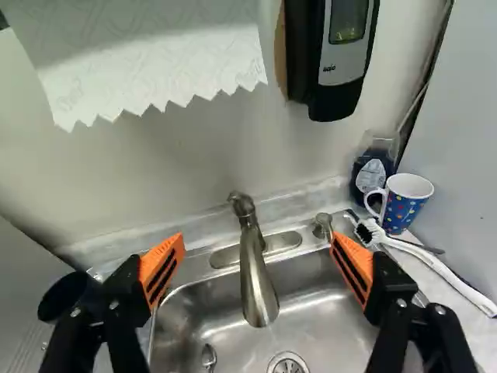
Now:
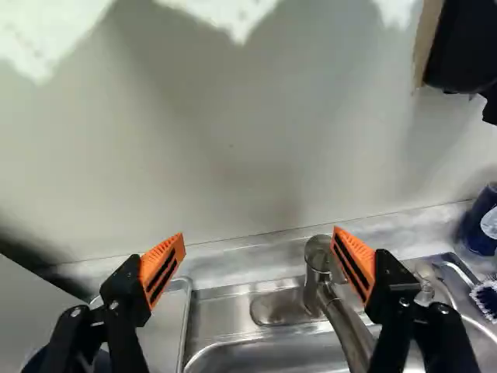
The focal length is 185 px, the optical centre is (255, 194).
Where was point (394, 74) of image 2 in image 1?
[268, 96]
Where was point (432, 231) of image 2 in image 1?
[331, 194]
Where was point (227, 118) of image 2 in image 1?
[175, 126]
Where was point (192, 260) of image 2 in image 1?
[164, 231]
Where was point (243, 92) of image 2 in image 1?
[181, 111]
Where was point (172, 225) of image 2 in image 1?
[146, 204]
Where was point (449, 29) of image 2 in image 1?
[288, 71]
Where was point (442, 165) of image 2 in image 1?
[323, 148]
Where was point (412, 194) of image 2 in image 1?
[311, 169]
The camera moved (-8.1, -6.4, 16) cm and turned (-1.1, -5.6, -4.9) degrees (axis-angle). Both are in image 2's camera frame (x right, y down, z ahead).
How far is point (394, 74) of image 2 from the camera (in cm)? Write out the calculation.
Same point in image 1: (268, 96)
Lens distortion: small
Without the rotation = (268, 96) rotated by (1.1, 5.6, 4.9) degrees = (295, 92)
Shift in x = 295 - 394 = -99 px
Pixels from centre = 295 - 255 = 40 px
Depth = (focal length · move right - pixels from centre · move ahead) / shift = (185 · (-8.1) - 40 · 16) / (-99) = (-1498.5 - 640) / (-99) = -2138.5 / (-99) = 21.6 cm
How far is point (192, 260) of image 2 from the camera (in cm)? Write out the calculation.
Same point in image 1: (164, 231)
Lens distortion: small
Without the rotation = (164, 231) rotated by (1.1, 5.6, 4.9) degrees = (183, 219)
Shift in y = 219 - 260 = -41 px
Pixels from centre = 219 - 194 = 25 px
Depth = (focal length · move down - pixels from centre · move ahead) / shift = (185 · (-6.4) - 25 · 16) / (-41) = (-1184 - 400) / (-41) = -1584 / (-41) = 38.6 cm
